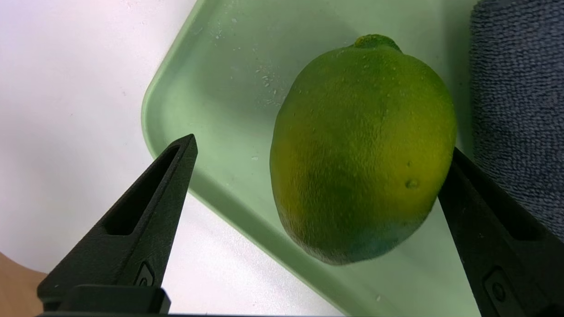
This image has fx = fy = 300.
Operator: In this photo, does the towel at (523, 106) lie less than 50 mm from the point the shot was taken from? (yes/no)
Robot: no
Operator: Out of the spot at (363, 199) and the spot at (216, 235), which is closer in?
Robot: the spot at (363, 199)
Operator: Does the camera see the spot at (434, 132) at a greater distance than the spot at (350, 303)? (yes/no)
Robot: no
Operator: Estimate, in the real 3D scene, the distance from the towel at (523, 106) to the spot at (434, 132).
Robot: ~44 mm
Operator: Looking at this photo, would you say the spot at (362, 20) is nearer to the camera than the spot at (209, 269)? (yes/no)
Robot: yes
